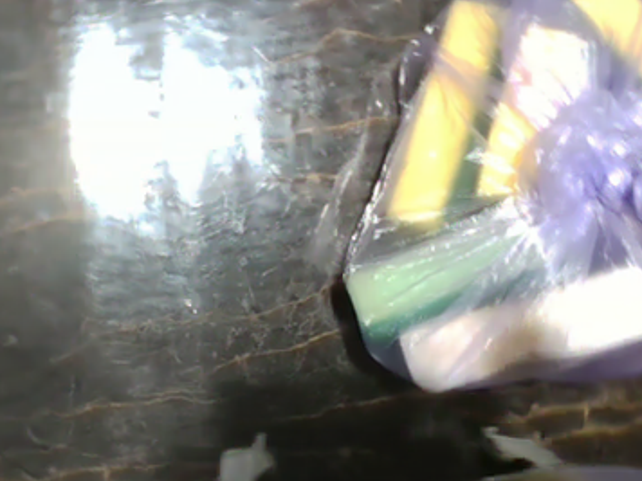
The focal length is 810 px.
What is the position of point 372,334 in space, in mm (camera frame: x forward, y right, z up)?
(363, 23, -41)

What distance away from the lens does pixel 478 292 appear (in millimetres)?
342

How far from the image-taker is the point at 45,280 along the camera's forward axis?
16.27 inches

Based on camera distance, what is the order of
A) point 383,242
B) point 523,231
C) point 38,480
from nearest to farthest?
point 523,231, point 383,242, point 38,480

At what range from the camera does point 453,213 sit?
1.159 feet

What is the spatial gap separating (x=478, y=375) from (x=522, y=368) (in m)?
0.018

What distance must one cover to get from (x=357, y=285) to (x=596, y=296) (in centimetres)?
9.5

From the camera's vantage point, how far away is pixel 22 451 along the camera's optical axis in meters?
0.411

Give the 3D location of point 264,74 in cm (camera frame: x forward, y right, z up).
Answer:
(43.0, -3.0, 8.7)

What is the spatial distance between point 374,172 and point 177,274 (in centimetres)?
11.7

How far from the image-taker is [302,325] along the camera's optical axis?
434mm

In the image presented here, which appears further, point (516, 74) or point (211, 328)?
point (211, 328)

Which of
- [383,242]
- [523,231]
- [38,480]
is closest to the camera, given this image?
[523,231]

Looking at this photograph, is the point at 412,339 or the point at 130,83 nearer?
the point at 412,339

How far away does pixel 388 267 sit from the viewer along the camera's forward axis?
13.96 inches

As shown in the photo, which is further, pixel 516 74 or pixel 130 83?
pixel 130 83

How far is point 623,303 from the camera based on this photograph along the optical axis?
13.33 inches

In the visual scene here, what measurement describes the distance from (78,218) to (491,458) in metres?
0.255

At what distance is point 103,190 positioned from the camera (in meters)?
0.418

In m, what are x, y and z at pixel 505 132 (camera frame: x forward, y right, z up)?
(0.344, 0.074, 0.043)

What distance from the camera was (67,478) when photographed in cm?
41.4

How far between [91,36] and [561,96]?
0.231m

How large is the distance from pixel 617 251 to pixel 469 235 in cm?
5.7
